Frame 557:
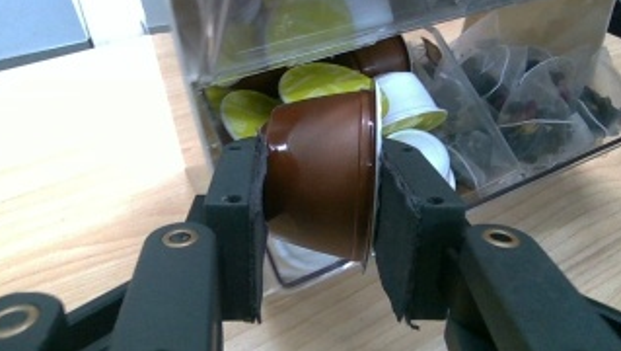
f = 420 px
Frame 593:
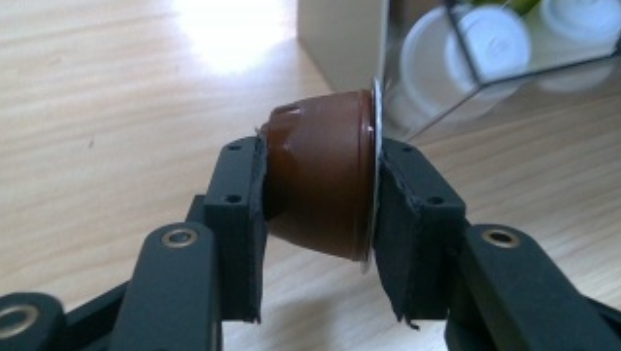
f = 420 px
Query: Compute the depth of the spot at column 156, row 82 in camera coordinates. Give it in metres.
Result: 0.266 m
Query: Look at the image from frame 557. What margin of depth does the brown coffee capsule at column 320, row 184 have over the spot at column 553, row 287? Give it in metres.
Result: 0.037 m
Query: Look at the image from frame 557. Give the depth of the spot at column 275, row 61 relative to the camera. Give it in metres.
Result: 0.176 m
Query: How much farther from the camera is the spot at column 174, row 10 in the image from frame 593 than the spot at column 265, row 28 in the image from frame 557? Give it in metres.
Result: 0.156 m
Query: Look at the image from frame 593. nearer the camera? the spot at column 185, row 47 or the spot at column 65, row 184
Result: the spot at column 65, row 184
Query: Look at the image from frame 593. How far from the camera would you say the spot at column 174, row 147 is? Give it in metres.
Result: 0.230 m
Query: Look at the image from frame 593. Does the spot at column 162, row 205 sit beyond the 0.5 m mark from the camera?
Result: no
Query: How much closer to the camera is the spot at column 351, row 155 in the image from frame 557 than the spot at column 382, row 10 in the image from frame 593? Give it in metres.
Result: 0.098 m
